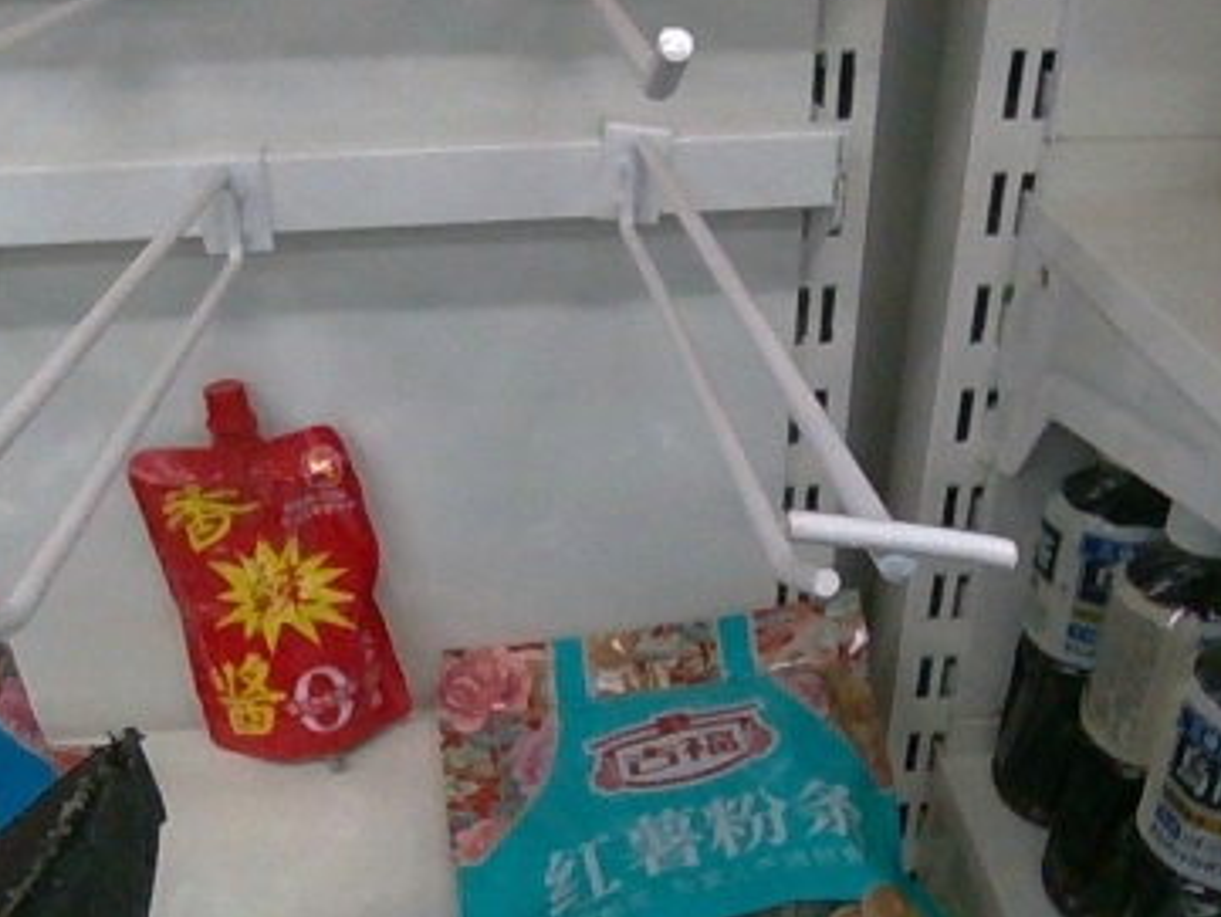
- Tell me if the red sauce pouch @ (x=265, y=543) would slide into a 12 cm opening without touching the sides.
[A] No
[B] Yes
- B
